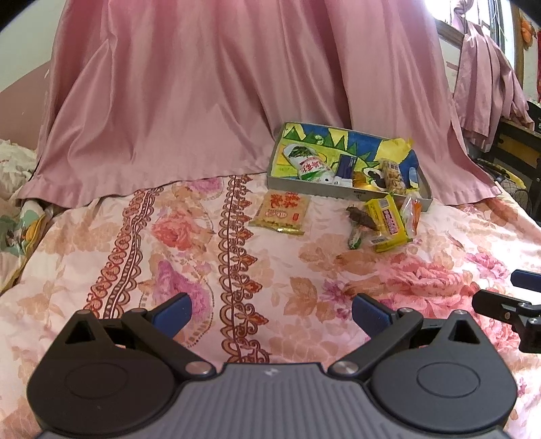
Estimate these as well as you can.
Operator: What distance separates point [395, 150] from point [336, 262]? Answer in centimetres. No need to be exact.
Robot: Looks like 44 centimetres.
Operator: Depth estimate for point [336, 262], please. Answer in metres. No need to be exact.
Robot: Around 0.33 metres.
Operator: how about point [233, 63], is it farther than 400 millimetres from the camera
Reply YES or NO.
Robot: YES
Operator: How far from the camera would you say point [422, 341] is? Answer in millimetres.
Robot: That's 79 millimetres.
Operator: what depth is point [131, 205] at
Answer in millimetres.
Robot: It's 397 millimetres away.
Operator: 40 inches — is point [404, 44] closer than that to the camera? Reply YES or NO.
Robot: YES
